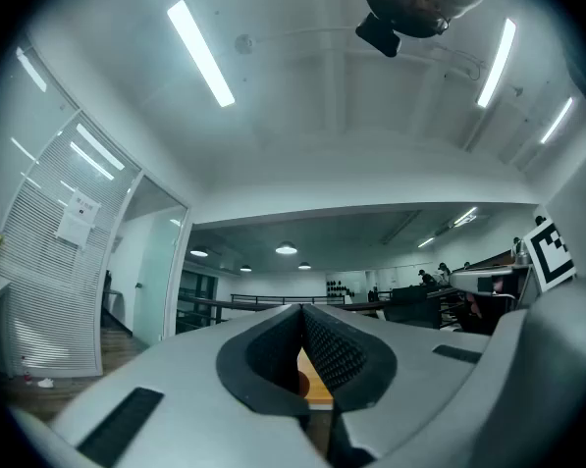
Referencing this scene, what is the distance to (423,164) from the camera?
1826 mm

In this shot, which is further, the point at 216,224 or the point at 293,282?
the point at 293,282

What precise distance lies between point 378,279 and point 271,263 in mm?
5723

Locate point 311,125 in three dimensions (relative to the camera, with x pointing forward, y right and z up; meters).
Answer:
(2.318, 0.320, 1.996)

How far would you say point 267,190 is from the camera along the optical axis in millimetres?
2266

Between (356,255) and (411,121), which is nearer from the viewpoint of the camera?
(411,121)

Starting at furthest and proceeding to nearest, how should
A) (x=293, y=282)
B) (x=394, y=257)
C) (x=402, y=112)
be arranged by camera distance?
(x=293, y=282) → (x=394, y=257) → (x=402, y=112)

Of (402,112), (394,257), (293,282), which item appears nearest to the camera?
(402,112)

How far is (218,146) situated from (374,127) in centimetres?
307.8

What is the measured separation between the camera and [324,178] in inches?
83.50

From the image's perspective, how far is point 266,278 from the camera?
8.289 m

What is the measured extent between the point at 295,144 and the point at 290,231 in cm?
351.1

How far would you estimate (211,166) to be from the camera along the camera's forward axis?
2.771 meters

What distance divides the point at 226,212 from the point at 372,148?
8.962ft

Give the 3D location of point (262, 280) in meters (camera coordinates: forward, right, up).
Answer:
(8.287, -1.771, -2.671)

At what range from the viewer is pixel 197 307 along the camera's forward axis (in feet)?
20.476

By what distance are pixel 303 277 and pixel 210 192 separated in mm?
6547

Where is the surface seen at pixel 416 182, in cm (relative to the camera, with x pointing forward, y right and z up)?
(173.5, 184.8, 76.9)

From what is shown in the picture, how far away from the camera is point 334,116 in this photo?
2.123 m

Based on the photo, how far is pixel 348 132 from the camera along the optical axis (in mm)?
2419

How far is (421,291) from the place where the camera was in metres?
1.053

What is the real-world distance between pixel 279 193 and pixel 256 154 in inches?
49.25

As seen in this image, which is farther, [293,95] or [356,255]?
[356,255]
